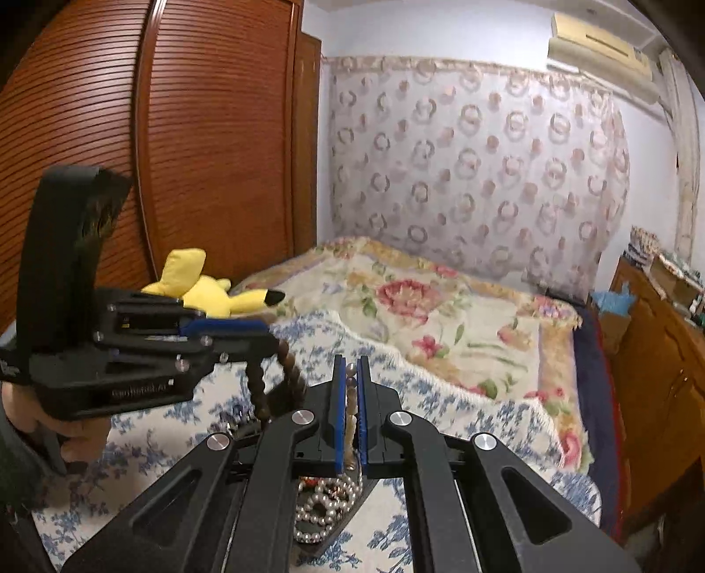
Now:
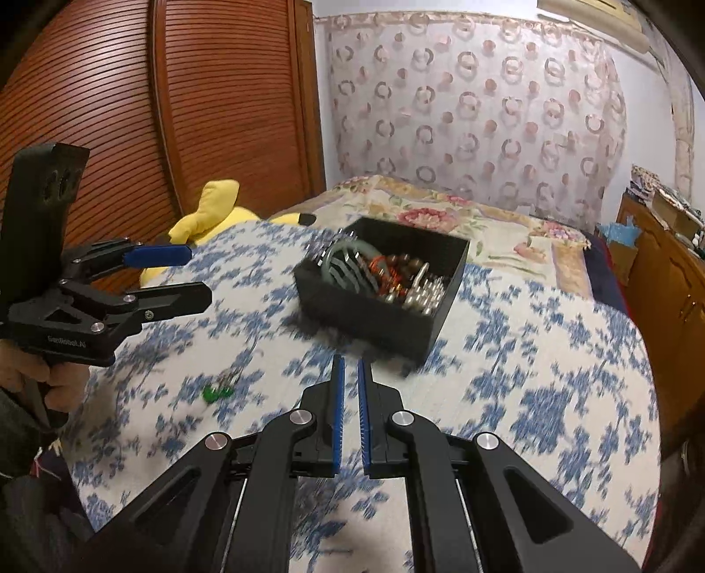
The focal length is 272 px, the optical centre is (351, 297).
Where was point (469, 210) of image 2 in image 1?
[455, 284]
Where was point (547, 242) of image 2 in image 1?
[535, 323]
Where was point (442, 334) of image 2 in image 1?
[349, 527]
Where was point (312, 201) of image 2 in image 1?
[292, 263]
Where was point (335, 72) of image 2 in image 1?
[336, 117]
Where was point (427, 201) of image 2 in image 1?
[412, 271]
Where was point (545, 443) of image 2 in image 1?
out of view
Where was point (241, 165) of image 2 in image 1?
[219, 220]
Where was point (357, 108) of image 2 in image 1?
[354, 158]
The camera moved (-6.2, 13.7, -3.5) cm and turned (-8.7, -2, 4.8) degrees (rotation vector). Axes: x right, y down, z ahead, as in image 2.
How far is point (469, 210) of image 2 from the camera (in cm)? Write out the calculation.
Same point in image 1: (455, 284)
Lens distortion: too large to triangulate
Depth by eye ≈ 114.7 cm
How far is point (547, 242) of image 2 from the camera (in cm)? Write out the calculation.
Same point in image 1: (535, 323)
Lens distortion: too large to triangulate
Depth by eye ≈ 91.1 cm
